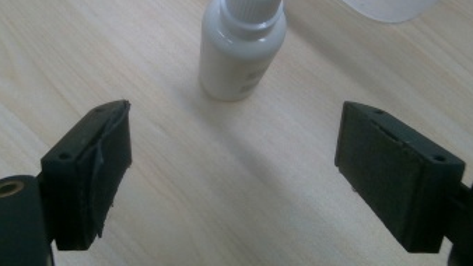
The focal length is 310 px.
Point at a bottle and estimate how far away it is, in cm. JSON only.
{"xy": [245, 28], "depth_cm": 9.4}
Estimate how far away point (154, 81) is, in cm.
15.0
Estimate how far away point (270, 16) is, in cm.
9.2
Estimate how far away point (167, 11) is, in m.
0.163
